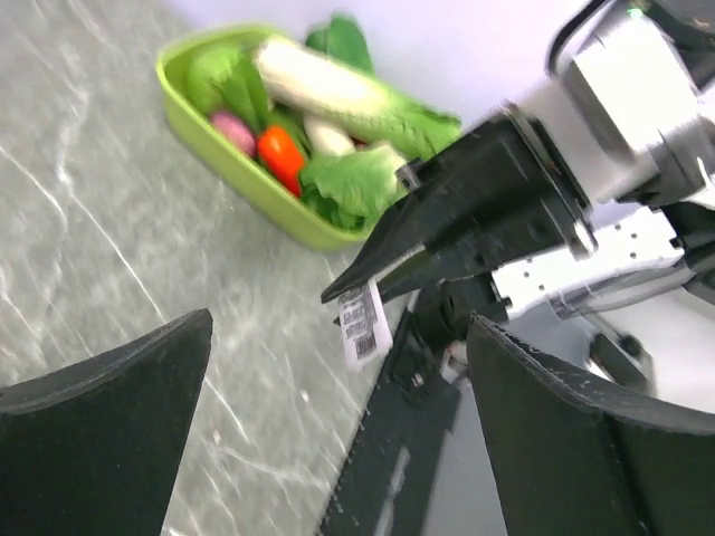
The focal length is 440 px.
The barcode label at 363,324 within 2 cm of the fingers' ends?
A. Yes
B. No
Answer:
B
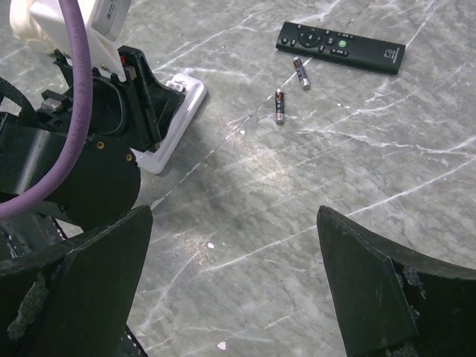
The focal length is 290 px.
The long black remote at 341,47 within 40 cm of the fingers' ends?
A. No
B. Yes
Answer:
B
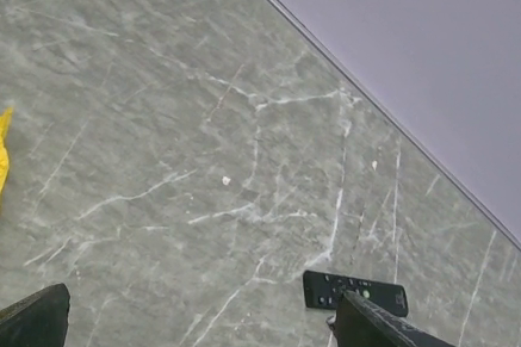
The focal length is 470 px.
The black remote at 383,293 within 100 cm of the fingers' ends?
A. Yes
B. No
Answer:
A
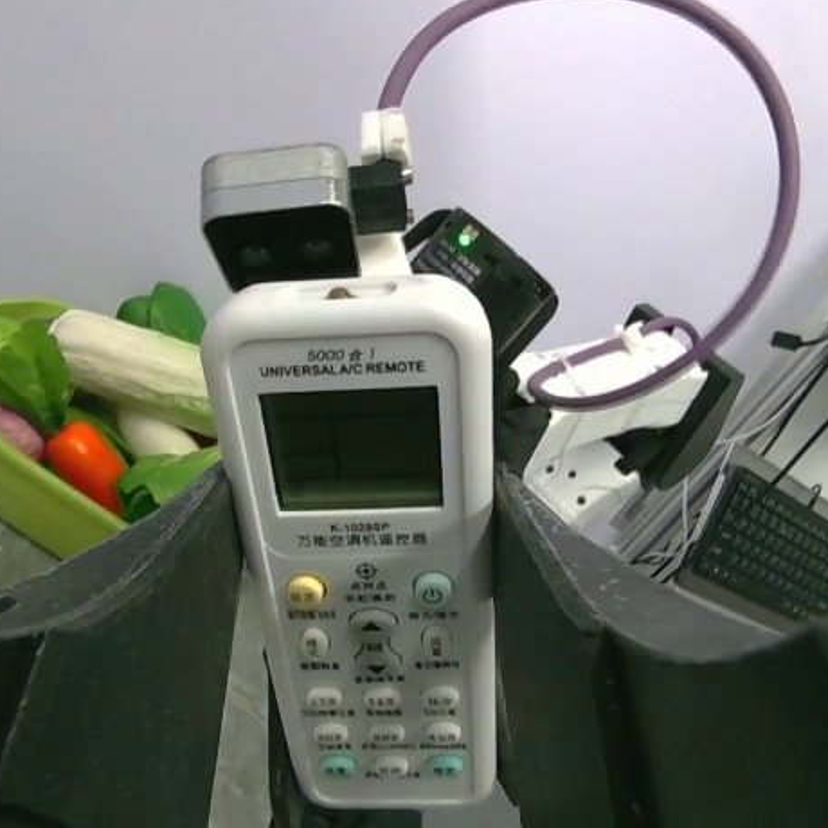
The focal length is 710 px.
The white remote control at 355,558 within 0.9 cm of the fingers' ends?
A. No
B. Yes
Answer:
A
